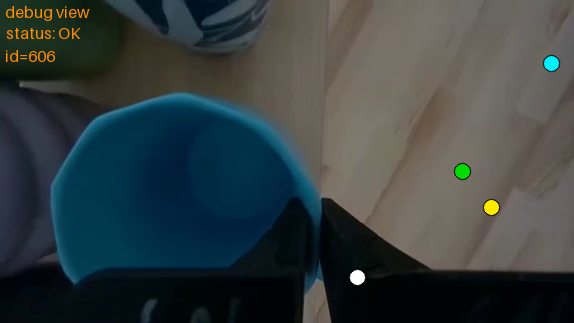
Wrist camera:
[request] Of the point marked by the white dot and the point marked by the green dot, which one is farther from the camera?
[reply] point marked by the green dot
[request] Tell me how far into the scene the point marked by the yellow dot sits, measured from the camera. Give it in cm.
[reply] 34.7
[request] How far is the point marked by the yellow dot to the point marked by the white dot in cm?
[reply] 36.7
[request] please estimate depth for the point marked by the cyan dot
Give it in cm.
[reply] 33.0
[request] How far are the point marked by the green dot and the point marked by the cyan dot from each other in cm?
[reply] 15.8
